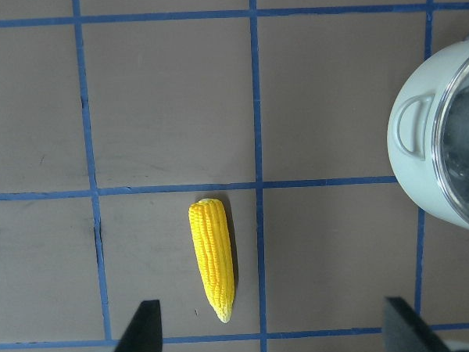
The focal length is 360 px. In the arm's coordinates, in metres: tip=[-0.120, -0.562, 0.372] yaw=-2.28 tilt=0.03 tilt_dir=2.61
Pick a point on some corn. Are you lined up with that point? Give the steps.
Corn: pixel (208, 217)
Spot straight below the gripper: (248, 183)
Error right in the image: about -0.055 m
Error up in the image: about -0.038 m
Image right, in the arm's axes = (cos(yaw), sin(yaw)) = (cos(-2.28), sin(-2.28)) = (-0.651, -0.759)
Image up, in the arm's axes = (-sin(yaw), cos(yaw)) = (0.759, -0.651)
Move = error right * image right + error up * image up = -0.055 * (-0.651, -0.759) + (-0.038) * (0.759, -0.651) = (0.007, 0.066) m
Goal = tip + move = (-0.120, -0.562) + (0.007, 0.066) = (-0.113, -0.496) m
Length of the move = sqrt(0.007^2 + 0.066^2) = 0.066 m
Lined up (within 0.02 m)? 0.066 >= 0.02, so no
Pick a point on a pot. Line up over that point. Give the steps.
Pot: pixel (438, 119)
Spot straight below the gripper: (248, 183)
Error right in the image: about 0.202 m
Error up in the image: about 0.087 m
Image right, in the arm's axes = (cos(yaw), sin(yaw)) = (cos(-2.28), sin(-2.28)) = (-0.651, -0.759)
Image up, in the arm's axes = (-sin(yaw), cos(yaw)) = (0.759, -0.651)
Move = error right * image right + error up * image up = 0.202 * (-0.651, -0.759) + 0.087 * (0.759, -0.651) = (-0.065, -0.210) m
Goal = tip + move = (-0.120, -0.562) + (-0.065, -0.210) = (-0.185, -0.772) m
Length of the move = sqrt((-0.065)^2 + (-0.210)^2) = 0.220 m
Lined up already (within 0.02 m)? 0.220 >= 0.02, so no
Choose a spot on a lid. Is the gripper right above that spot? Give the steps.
Lid: pixel (461, 125)
Spot straight below the gripper: (248, 183)
Error right in the image: about 0.282 m
Error up in the image: about 0.081 m
Image right, in the arm's axes = (cos(yaw), sin(yaw)) = (cos(-2.28), sin(-2.28)) = (-0.651, -0.759)
Image up, in the arm's axes = (-sin(yaw), cos(yaw)) = (0.759, -0.651)
Move = error right * image right + error up * image up = 0.282 * (-0.651, -0.759) + 0.081 * (0.759, -0.651) = (-0.122, -0.267) m
Goal = tip + move = (-0.120, -0.562) + (-0.122, -0.267) = (-0.242, -0.829) m
Length of the move = sqrt((-0.122)^2 + (-0.267)^2) = 0.294 m
Lined up (within 0.02 m)? 0.294 >= 0.02, so no
